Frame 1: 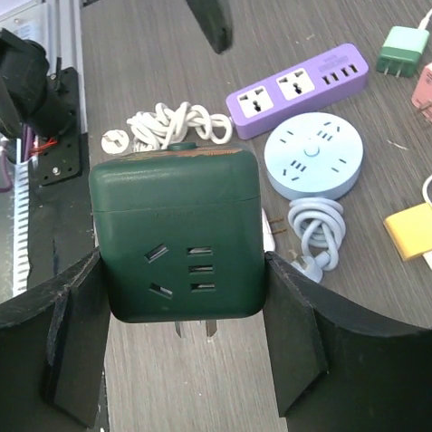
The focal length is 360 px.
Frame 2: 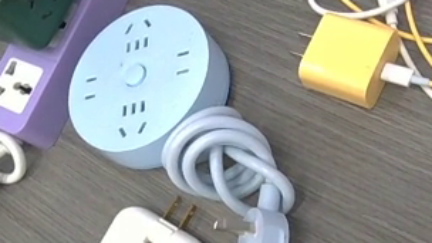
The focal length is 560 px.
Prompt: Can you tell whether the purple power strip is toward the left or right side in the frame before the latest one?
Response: Right.

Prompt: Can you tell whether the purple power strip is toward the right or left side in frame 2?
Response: Left.

